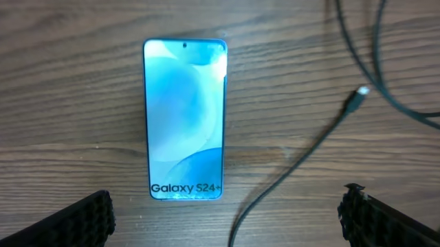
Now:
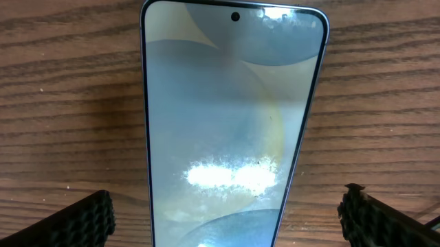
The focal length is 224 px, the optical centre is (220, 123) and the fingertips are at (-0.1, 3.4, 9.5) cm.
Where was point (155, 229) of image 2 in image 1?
[150, 171]
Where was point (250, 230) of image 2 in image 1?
[207, 163]
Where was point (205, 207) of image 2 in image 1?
[179, 152]
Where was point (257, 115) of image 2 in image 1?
[200, 92]
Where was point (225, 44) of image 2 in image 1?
[181, 58]
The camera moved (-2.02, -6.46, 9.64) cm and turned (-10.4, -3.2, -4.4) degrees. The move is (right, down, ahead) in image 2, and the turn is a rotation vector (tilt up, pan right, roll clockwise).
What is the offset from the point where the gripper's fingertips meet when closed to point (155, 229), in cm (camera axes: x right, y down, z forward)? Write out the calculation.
Same point in image 1: (150, 171)
Lens distortion: small
With the camera's turn undone = (150, 171) rotated by (10.4, 3.2, 4.4) degrees = (163, 124)
Parallax in y = 124 - 229 = -105 px
Pixels from centre = 124 - 123 = 1 px
Depth = (focal length · move down - pixels from centre · move ahead) / parallax = (224 · (-6.46) - 1 · 9.64) / (-105) = (-1447.04 - 9.64) / (-105) = -1456.68 / (-105) = 13.9 cm
Right of the camera = (x - centre x) · depth / focal length = (155 - 220) · 13.9 / 224 = -4.0 cm
Down from the camera = (y - centre y) · depth / focal length = (229 - 123) · 13.9 / 224 = 6.6 cm
From the fingertips = (right, down, depth) - fingertips = (-4.0, 6.6, 13.9) - (-0.1, 3.4, 9.5) = (-3.9, 3.2, 4.4) cm
If I closed now, would that point be between the fingertips? no
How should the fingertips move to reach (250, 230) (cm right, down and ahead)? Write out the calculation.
Same point in image 1: (207, 163)
Lens distortion: small
With the camera's turn undone = (207, 163) rotated by (10.4, 3.2, 4.4) degrees = (218, 121)
Parallax in y = 121 - 230 = -109 px
Pixels from centre = 121 - 123 = -2 px
Depth = (focal length · move down - pixels from centre · move ahead) / parallax = (224 · (-6.46) - (-2) · 9.64) / (-109) = (-1447.04 - (-19.28)) / (-109) = -1427.76 / (-109) = 13.1 cm
Right of the camera = (x - centre x) · depth / focal length = (250 - 220) · 13.1 / 224 = 1.8 cm
Down from the camera = (y - centre y) · depth / focal length = (230 - 123) · 13.1 / 224 = 6.3 cm
From the fingertips = (right, down, depth) - fingertips = (1.8, 6.3, 13.1) - (-0.1, 3.4, 9.5) = (1.9, 2.9, 3.6) cm
If I closed now, would that point be between the fingertips? no
